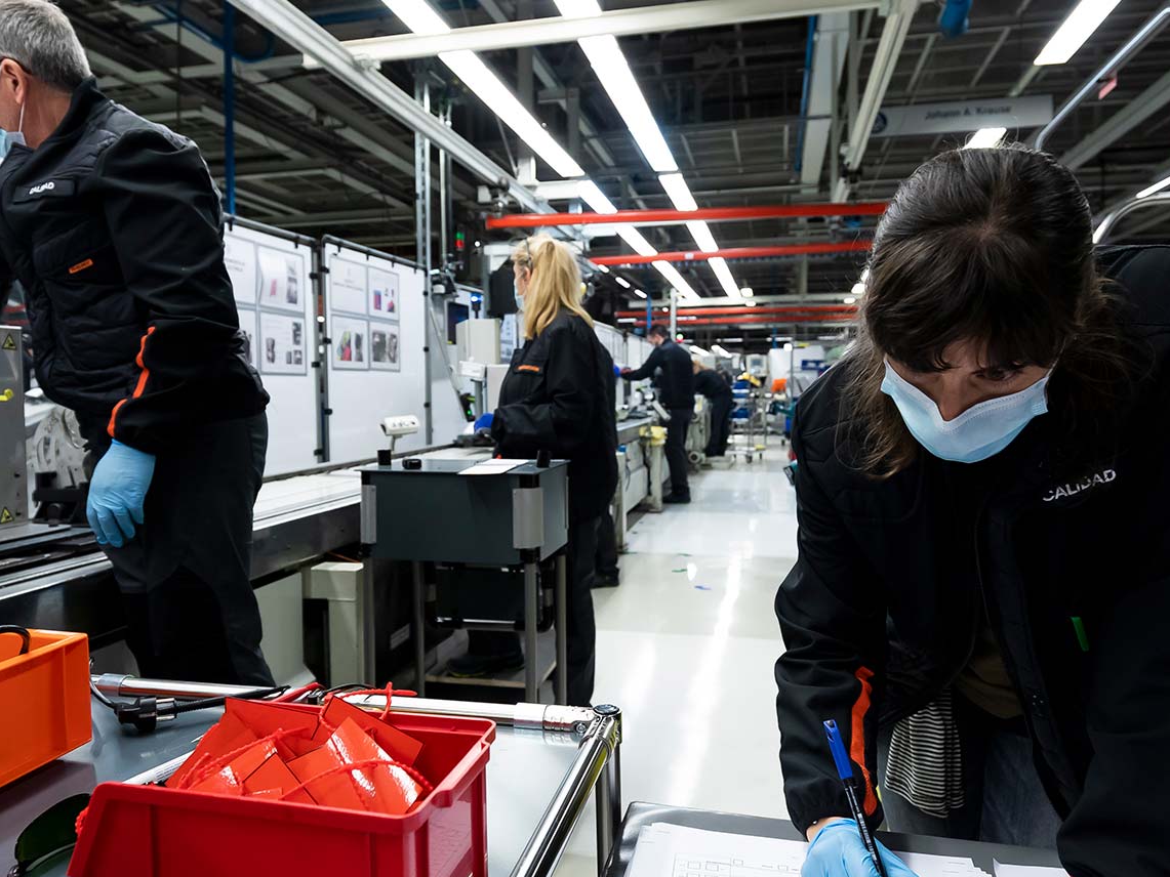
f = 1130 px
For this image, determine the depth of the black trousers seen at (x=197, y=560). 82.7 inches
